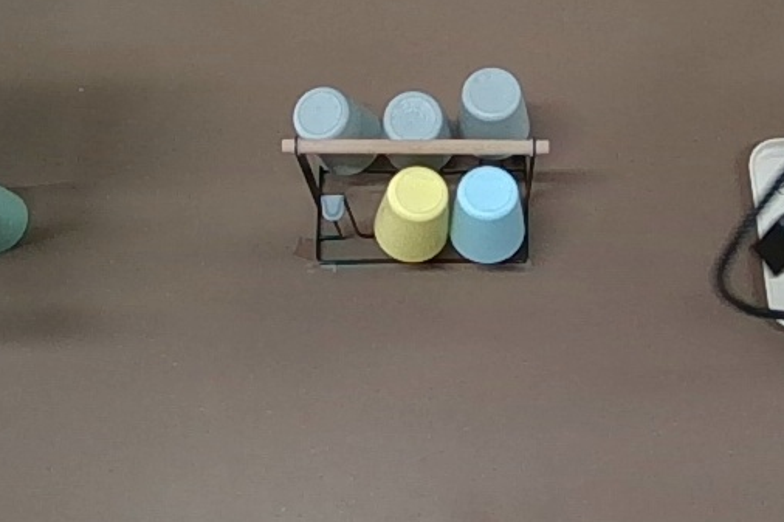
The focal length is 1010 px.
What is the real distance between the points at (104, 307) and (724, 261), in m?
0.676
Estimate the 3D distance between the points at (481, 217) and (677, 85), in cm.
36.0
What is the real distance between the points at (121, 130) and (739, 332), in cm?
72.8
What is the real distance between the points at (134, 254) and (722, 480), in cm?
67.1
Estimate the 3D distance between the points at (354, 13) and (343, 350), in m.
0.410
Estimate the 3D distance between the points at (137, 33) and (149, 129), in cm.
12.7
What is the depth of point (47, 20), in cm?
120.5
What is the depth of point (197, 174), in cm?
114.3
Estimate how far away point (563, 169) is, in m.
1.142
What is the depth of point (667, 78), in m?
1.181
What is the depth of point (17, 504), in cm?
102.2
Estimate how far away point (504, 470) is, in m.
1.032
